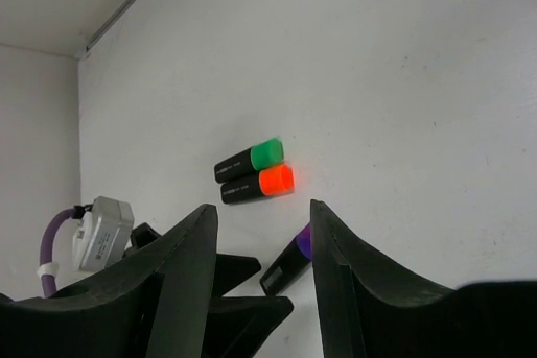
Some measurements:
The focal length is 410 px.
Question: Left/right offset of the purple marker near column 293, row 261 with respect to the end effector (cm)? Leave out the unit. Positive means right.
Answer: +2.0

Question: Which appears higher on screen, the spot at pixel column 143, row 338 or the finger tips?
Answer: the finger tips

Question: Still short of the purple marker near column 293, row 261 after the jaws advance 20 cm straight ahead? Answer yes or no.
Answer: no

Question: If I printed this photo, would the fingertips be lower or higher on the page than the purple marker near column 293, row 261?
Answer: higher

